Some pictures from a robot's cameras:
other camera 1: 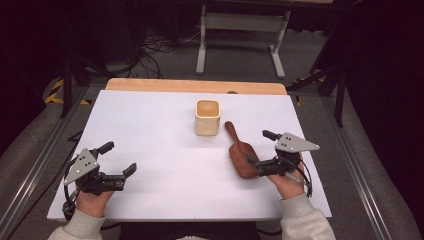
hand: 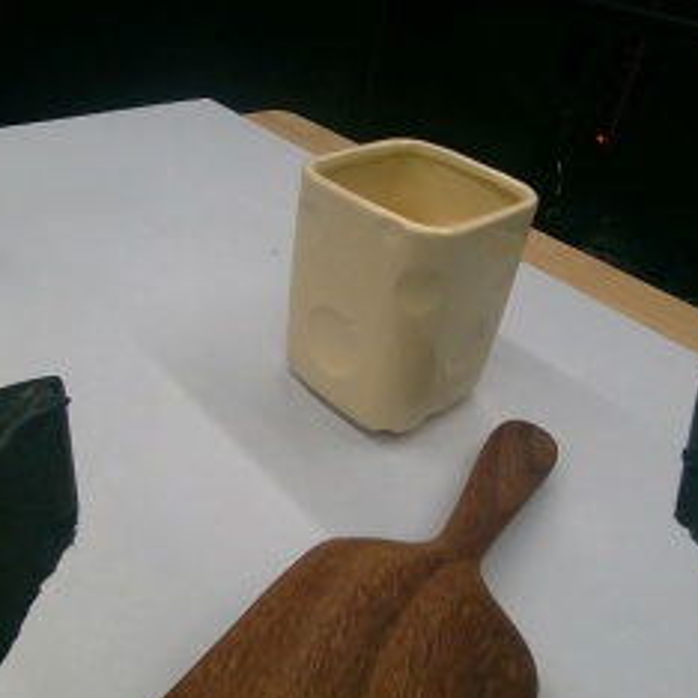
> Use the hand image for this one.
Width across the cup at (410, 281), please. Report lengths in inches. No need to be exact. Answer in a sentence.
It measures about 4 inches.
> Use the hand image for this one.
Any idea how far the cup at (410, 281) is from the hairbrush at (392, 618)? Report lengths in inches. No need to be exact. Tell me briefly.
approx 5 inches
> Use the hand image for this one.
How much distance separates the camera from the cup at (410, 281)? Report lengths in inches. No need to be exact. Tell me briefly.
Somewhere near 10 inches.
